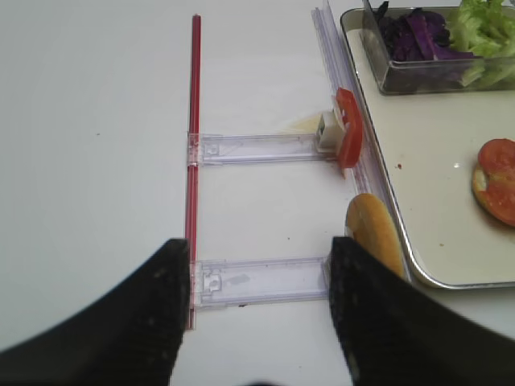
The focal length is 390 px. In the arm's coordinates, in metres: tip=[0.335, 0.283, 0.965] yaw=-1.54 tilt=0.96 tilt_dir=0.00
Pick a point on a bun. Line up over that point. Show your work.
Bun: pixel (368, 220)
Going straight down, the gripper lands at: (249, 366)
Offset right in the image ≈ 0.081 m
Offset up in the image ≈ 0.079 m
Image right, in the arm's axes = (cos(yaw), sin(yaw)) = (cos(-1.54), sin(-1.54)) = (0.031, -1.000)
Image up, in the arm's axes = (-sin(yaw), cos(yaw)) = (1.000, 0.031)
Move = offset right * image right + offset up * image up = 0.081 * (0.031, -1.000) + 0.079 * (1.000, 0.031) = (0.082, -0.079) m
Target = tip + move = (0.335, 0.283) + (0.082, -0.079) = (0.417, 0.204) m
Length of the move = sqrt(0.082^2 + (-0.079)^2) = 0.114 m
Lined up already (within 0.02 m)? 0.114 >= 0.02, so no
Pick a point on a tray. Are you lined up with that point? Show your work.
Tray: pixel (430, 136)
Going straight down, the gripper lands at: (249, 366)
Offset right in the image ≈ 0.194 m
Offset up in the image ≈ 0.222 m
Image right, in the arm's axes = (cos(yaw), sin(yaw)) = (cos(-1.54), sin(-1.54)) = (0.031, -1.000)
Image up, in the arm's axes = (-sin(yaw), cos(yaw)) = (1.000, 0.031)
Move = offset right * image right + offset up * image up = 0.194 * (0.031, -1.000) + 0.222 * (1.000, 0.031) = (0.228, -0.187) m
Target = tip + move = (0.335, 0.283) + (0.228, -0.187) = (0.563, 0.096) m
Length of the move = sqrt(0.228^2 + (-0.187)^2) = 0.295 m
Lined up (within 0.02 m)? 0.295 >= 0.02, so no
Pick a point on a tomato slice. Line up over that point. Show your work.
Tomato slice: pixel (349, 153)
Going straight down, the gripper lands at: (249, 366)
Offset right in the image ≈ 0.091 m
Offset up in the image ≈ 0.170 m
Image right, in the arm's axes = (cos(yaw), sin(yaw)) = (cos(-1.54), sin(-1.54)) = (0.031, -1.000)
Image up, in the arm's axes = (-sin(yaw), cos(yaw)) = (1.000, 0.031)
Move = offset right * image right + offset up * image up = 0.091 * (0.031, -1.000) + 0.170 * (1.000, 0.031) = (0.173, -0.086) m
Target = tip + move = (0.335, 0.283) + (0.173, -0.086) = (0.508, 0.197) m
Length of the move = sqrt(0.173^2 + (-0.086)^2) = 0.193 m
Lined up already (within 0.02 m)? 0.193 >= 0.02, so no
